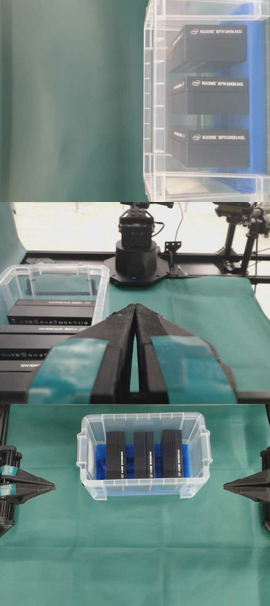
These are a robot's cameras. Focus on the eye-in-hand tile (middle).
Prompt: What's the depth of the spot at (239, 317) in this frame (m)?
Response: About 0.631 metres from the camera.

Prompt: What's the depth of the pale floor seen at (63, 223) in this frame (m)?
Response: About 2.734 metres from the camera.

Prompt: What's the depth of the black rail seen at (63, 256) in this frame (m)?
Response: About 0.851 metres from the camera.

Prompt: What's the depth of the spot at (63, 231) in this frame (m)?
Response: About 2.552 metres from the camera.

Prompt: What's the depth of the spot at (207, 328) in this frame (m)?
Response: About 0.128 metres from the camera.

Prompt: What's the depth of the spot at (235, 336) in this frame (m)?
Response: About 0.106 metres from the camera.

